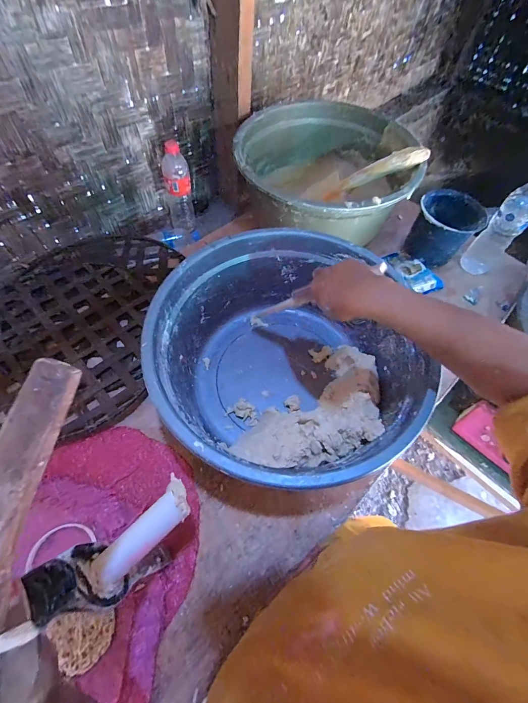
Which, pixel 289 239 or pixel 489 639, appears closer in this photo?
pixel 489 639

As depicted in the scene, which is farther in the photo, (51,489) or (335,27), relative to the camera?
(335,27)

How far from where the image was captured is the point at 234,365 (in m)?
0.62

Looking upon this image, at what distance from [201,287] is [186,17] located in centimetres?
57.5

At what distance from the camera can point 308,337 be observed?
0.65m

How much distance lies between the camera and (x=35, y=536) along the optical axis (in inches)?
17.17

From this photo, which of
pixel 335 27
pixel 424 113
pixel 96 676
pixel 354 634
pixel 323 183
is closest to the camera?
pixel 354 634

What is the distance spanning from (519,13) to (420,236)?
144.5cm

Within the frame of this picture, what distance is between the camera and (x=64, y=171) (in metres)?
0.66

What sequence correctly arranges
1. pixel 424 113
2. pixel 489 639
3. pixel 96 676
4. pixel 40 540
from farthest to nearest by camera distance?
pixel 424 113
pixel 40 540
pixel 96 676
pixel 489 639

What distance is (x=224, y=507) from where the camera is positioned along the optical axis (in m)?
0.49

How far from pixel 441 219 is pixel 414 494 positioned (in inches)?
47.14

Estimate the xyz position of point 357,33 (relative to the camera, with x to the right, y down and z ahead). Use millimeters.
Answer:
(290, -989, 954)

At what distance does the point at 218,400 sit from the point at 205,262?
0.25 meters

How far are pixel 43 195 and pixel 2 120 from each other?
0.466 ft

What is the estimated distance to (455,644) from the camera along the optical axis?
8.03 inches

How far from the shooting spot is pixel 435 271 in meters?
0.74

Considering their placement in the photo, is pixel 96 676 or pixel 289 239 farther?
pixel 289 239

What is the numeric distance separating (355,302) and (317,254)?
0.710ft

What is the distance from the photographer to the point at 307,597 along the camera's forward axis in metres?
0.29

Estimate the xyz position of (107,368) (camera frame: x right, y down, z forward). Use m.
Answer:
(-0.297, 0.032, 0.584)

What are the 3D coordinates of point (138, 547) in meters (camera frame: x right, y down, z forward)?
(-0.121, 0.188, 0.295)

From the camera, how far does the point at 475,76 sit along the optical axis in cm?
148.0
